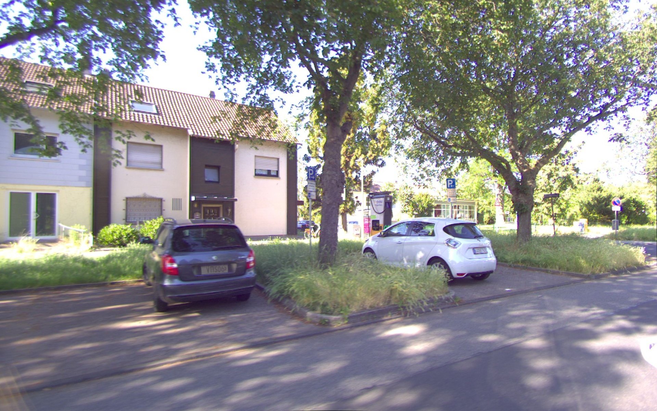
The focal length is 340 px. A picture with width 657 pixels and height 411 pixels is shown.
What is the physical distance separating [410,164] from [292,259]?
42.6ft

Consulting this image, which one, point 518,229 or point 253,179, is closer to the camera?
point 518,229

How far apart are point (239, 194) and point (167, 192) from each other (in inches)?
169

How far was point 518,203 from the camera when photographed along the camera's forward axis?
1273 centimetres

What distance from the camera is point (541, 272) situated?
30.7 feet

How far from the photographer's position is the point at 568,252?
1013 centimetres

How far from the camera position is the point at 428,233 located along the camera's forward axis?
8.35 meters

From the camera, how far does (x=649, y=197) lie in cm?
4694

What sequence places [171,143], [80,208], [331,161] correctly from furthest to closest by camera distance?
[171,143]
[80,208]
[331,161]

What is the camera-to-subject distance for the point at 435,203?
2223 inches

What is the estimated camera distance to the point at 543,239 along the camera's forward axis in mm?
12310

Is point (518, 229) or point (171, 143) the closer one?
point (518, 229)

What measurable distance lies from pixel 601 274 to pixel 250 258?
9.36m

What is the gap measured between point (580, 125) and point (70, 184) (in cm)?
2304

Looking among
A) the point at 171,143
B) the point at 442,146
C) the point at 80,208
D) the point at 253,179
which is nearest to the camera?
the point at 442,146

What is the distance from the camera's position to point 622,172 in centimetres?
2552

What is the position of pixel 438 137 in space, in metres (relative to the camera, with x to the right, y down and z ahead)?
(5.27, -3.30, 16.54)

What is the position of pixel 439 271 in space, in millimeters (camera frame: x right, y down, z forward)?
(2084, 1169, 6481)

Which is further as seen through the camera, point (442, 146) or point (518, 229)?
point (442, 146)

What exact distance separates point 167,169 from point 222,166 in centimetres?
305

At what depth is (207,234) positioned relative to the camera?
5492mm

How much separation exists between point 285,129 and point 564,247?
1033 centimetres

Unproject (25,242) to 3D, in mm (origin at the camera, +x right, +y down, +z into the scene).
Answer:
(-13051, 1414, 14400)
